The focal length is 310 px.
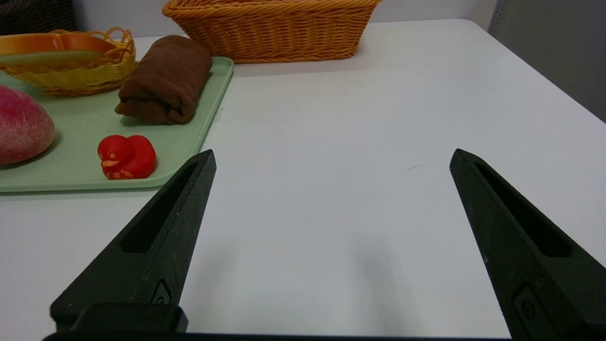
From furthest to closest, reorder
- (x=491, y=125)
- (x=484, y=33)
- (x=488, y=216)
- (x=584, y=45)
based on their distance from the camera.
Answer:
1. (x=584, y=45)
2. (x=484, y=33)
3. (x=491, y=125)
4. (x=488, y=216)

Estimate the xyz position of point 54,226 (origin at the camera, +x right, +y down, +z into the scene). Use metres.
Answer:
(-0.199, 0.042, 0.240)

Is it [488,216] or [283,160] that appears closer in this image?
[488,216]

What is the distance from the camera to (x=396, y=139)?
0.296m

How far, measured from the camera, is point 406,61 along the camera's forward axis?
0.432 meters

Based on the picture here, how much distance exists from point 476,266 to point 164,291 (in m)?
0.188

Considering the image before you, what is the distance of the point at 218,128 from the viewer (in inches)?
13.02

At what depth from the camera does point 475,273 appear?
0.190 meters

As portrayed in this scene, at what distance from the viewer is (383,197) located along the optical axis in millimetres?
241

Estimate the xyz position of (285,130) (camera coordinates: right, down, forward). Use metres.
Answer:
(-0.021, -0.044, 0.320)

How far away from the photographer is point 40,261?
0.217 m

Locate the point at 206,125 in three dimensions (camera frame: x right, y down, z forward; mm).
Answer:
(-104, -50, 324)

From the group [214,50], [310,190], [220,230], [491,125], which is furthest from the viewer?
[214,50]

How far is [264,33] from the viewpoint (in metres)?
0.415

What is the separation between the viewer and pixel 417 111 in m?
0.332

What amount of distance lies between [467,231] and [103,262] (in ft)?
0.706

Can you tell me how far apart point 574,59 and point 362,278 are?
2.553ft

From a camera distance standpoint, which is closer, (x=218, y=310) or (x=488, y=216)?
(x=488, y=216)

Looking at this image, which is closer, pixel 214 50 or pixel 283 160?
pixel 283 160

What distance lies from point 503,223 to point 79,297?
101 millimetres

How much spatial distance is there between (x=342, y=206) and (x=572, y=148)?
21.8 centimetres

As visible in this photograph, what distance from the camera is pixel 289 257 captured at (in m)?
0.207

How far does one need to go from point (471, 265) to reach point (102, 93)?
0.466 metres
